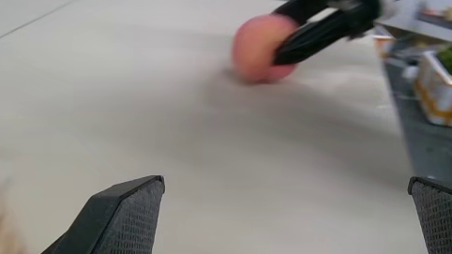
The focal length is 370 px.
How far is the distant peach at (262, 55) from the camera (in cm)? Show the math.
Real size: about 5.9 cm
Edges: (261, 82), (265, 14)
Apparent size = sqrt((265 - 261)^2 + (82 - 14)^2) = 68 px
Depth = focal length * real size / apparent size = 370 * 5.9 / 68 = 32.1 cm
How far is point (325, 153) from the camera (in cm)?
26.7
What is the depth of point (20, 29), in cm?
37.0
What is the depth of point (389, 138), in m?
0.30
